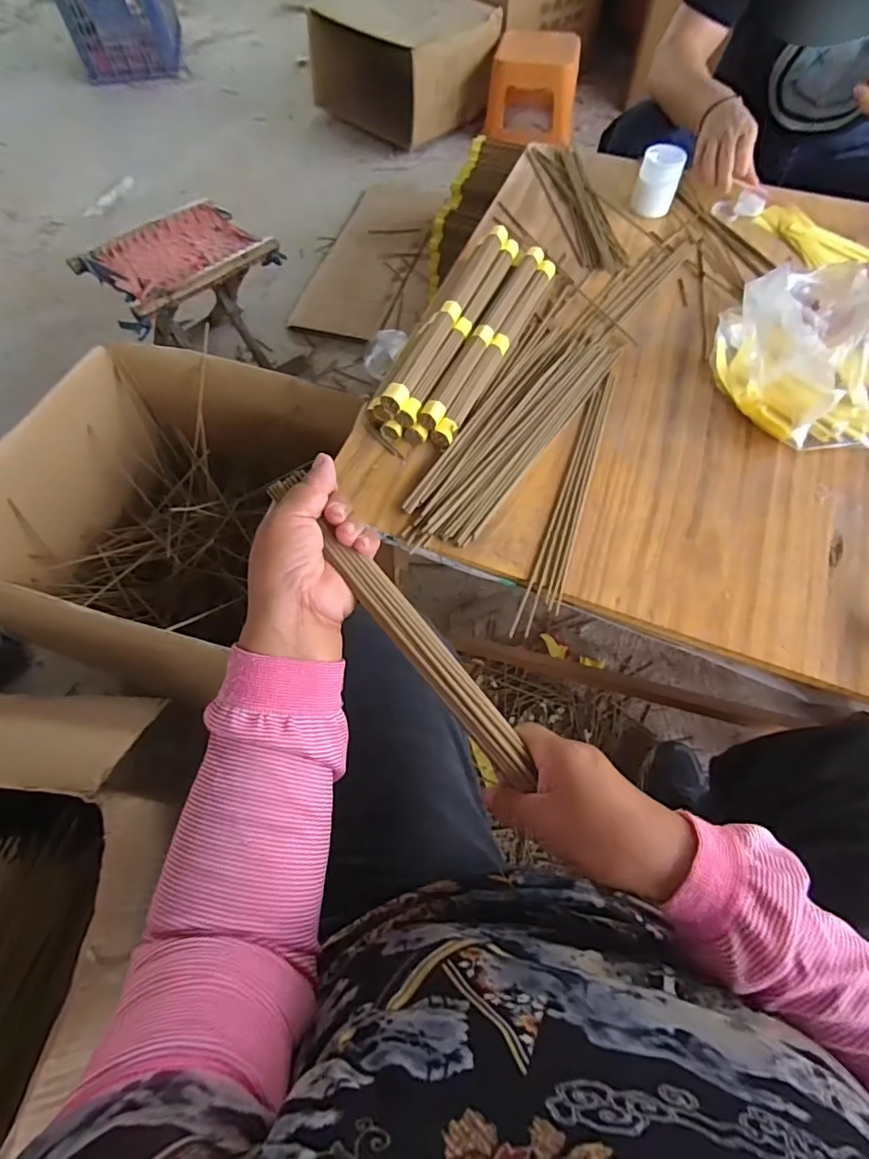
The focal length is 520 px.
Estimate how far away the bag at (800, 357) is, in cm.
55.7
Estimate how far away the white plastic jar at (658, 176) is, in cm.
73.5
